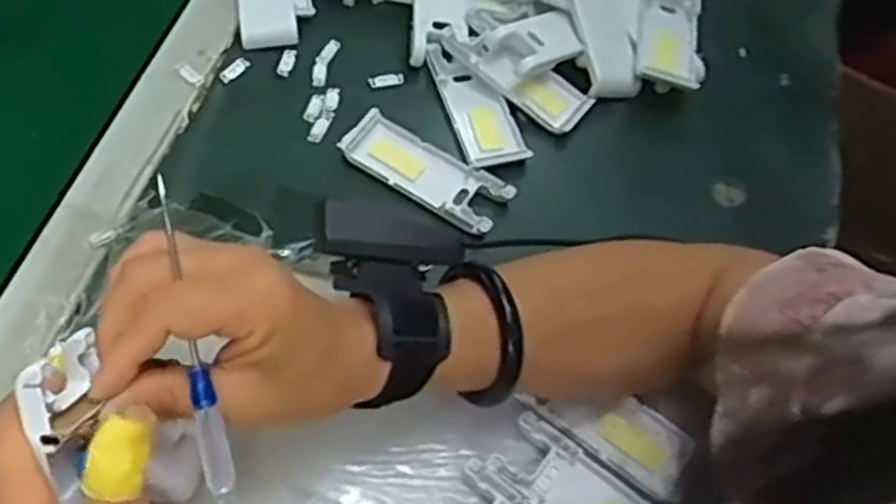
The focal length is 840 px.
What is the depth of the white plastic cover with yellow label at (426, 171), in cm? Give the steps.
Endpoints: (341, 137), (494, 224)
Physical size: about 11.0 cm
Apparent size = sqrt((494 - 341)^2 + (224 - 137)^2) = 176 px
Depth = focal length * physical size / apparent size = 840 * 11.0 / 176 = 52.5 cm
